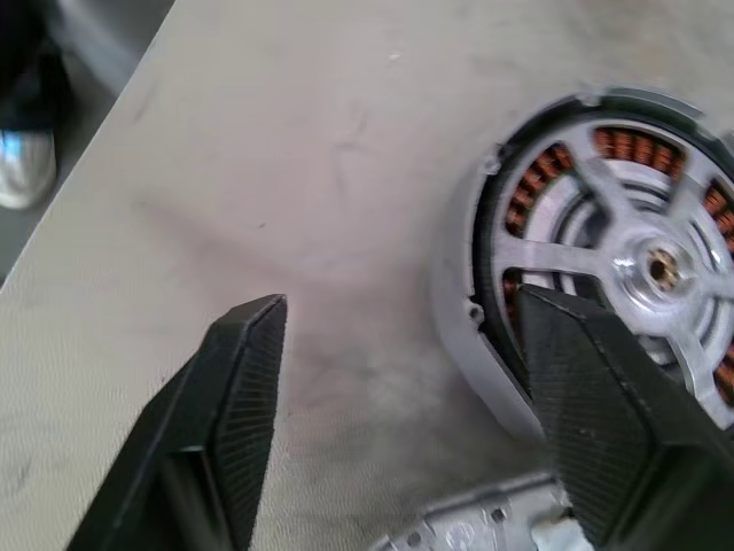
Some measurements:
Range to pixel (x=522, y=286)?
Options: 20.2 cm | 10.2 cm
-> 10.2 cm
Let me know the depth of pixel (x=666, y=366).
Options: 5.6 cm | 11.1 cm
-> 11.1 cm
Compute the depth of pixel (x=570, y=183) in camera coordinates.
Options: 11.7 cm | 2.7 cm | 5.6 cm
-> 11.7 cm
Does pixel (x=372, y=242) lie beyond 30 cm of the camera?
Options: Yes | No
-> No
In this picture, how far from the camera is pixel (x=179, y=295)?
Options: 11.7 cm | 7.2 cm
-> 11.7 cm
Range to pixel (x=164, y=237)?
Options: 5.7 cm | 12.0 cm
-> 12.0 cm
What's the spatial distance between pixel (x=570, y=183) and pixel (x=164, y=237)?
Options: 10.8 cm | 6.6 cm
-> 10.8 cm
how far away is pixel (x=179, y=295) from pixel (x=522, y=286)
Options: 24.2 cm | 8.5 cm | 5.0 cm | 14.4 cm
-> 8.5 cm
